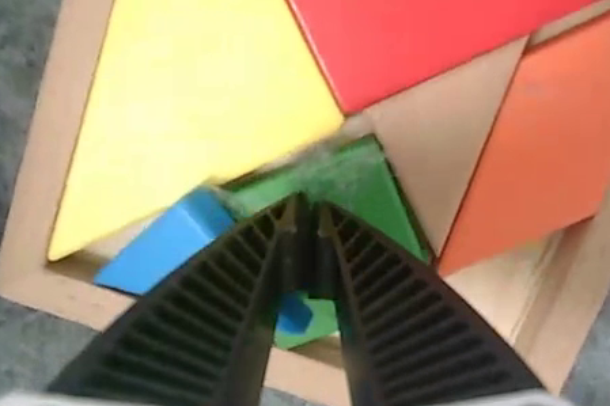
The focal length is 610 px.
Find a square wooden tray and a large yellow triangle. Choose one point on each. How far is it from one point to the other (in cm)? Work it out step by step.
Square wooden tray: at (541, 292), depth: about 13.7 cm
Large yellow triangle: at (209, 88), depth: about 13.1 cm
Gap in the image plane: about 8.5 cm
Depth gap = 13.7 - 13.1 = 0.6 cm
Distance = sqrt(gap in the image plane^2 + depth gap^2) = sqrt(8.5^2 + 0.6^2) = 8.5 cm
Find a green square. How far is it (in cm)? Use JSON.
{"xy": [351, 177], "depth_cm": 13.0}
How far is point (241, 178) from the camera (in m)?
0.136
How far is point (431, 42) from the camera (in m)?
0.125
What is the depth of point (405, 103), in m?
0.129
